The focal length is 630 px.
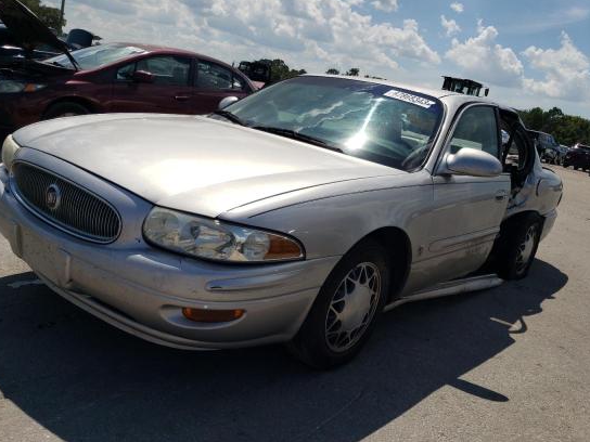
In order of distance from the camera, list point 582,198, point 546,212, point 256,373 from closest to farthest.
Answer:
point 256,373 < point 546,212 < point 582,198

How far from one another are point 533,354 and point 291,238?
2.24 metres

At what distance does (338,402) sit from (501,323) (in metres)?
2.04

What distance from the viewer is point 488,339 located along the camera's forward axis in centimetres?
416

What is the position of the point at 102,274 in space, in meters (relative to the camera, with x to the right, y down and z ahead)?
(-0.78, 0.22, 2.52)

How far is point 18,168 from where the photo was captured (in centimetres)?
316

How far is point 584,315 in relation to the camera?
5125mm

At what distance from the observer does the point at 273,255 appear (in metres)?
2.59

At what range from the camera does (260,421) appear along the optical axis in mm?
2652

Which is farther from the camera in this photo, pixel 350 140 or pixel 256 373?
pixel 350 140

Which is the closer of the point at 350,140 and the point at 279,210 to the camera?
the point at 279,210

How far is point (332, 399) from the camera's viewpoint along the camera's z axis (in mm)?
2948

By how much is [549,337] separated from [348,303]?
6.73 feet

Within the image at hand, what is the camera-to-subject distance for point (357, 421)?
9.17 ft

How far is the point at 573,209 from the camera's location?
12232 millimetres

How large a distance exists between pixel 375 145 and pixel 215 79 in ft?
19.0

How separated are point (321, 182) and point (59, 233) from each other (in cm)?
119

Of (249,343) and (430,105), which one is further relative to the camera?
(430,105)

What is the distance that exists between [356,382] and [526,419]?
863 millimetres

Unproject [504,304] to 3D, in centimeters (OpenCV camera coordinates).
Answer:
(165, 66, 497)

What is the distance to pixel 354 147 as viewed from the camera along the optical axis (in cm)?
357

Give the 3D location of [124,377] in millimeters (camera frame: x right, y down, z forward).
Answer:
(-771, 707, 2811)

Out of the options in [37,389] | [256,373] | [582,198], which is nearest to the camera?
[37,389]
